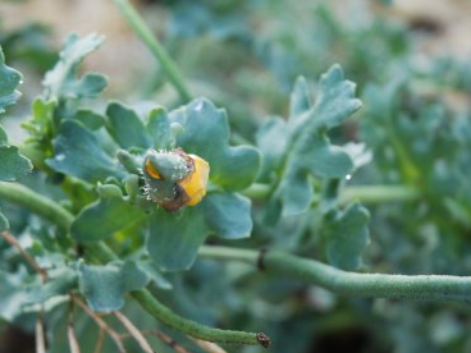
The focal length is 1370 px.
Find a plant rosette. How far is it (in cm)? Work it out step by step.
Pixel: (160, 178)
Edges: (50, 157), (247, 198)
Span in the image = √((247 - 50)² + (198 - 157)²) = 201 px
True span ≈ 4.9 cm
Distance from the camera = focal length · true span / span in the image = 1370 · 4.9 / 201 = 33.4 cm
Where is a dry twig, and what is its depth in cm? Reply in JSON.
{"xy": [111, 335], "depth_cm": 34.7}
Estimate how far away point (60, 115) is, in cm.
34.2
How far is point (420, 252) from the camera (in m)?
0.458
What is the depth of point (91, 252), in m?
0.346
